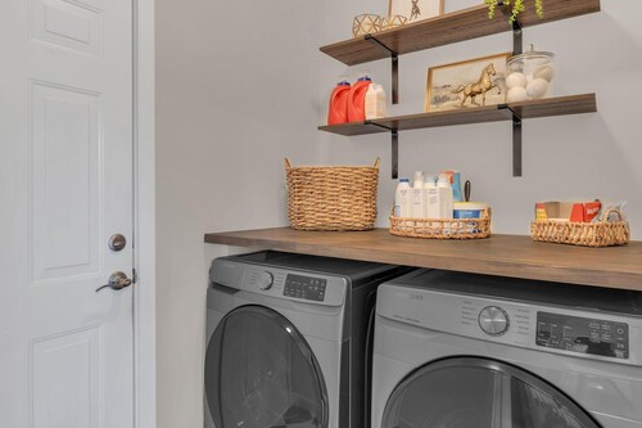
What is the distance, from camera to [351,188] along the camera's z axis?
1839 mm

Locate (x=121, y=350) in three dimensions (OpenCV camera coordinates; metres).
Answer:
(-0.73, 0.49, 1.51)

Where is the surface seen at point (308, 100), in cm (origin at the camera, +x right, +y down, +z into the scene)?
(-7, -64, 231)

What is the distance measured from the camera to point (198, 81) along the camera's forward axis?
67.4 inches

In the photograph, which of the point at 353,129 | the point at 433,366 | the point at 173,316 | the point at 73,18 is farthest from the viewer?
the point at 353,129

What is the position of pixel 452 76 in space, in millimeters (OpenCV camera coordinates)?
(617, -645, 1897)

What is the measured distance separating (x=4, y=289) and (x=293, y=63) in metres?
1.63

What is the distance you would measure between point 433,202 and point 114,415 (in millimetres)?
1403

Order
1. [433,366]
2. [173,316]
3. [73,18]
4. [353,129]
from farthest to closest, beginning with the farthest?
[353,129] → [173,316] → [73,18] → [433,366]

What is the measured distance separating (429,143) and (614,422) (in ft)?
4.47

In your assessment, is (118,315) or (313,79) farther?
(313,79)

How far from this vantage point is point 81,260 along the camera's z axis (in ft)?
4.57

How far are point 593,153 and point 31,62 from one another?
6.58 ft

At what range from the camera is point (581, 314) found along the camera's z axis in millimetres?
954

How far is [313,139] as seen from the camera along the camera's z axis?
2353 mm

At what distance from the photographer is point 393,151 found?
2088mm

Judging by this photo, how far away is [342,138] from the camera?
7.51 ft

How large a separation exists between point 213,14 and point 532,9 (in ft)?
4.31

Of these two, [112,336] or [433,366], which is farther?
[112,336]

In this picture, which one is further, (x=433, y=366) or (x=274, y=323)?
(x=274, y=323)

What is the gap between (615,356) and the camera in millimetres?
894

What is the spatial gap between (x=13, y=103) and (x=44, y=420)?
39.0 inches

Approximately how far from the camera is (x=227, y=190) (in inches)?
72.8
